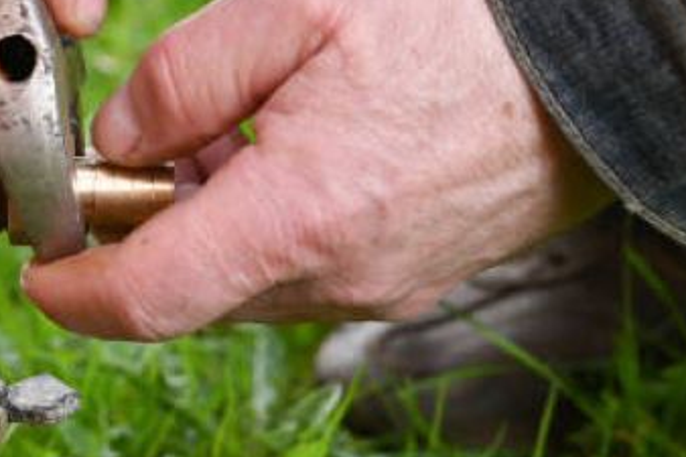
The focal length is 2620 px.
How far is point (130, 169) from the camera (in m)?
0.525
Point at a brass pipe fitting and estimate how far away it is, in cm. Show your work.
Position in the image: (112, 198)
Endpoints: (9, 224), (175, 181)
Apparent span = sqrt((175 - 9)^2 + (224 - 181)^2) = 171 px
Actual span: about 3.4 cm
Distance = focal length * actual span / apparent span = 2620 * 3.4 / 171 = 52.1 cm
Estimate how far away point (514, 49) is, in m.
0.509
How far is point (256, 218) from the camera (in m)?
0.507
